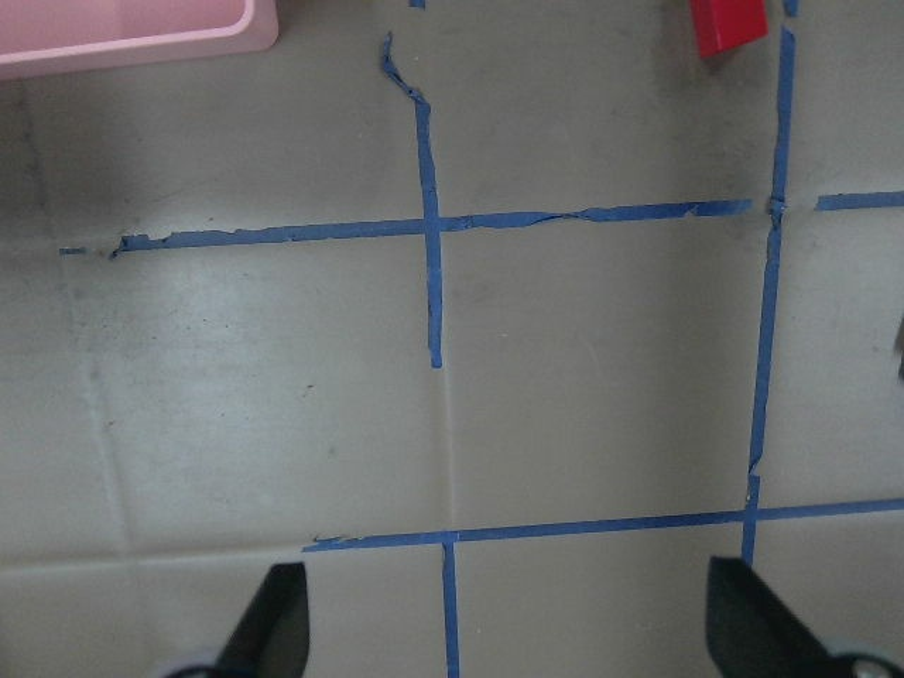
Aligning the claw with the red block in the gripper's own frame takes 0.147 m to the right and 0.220 m up.
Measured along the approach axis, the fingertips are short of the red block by 0.252 m.
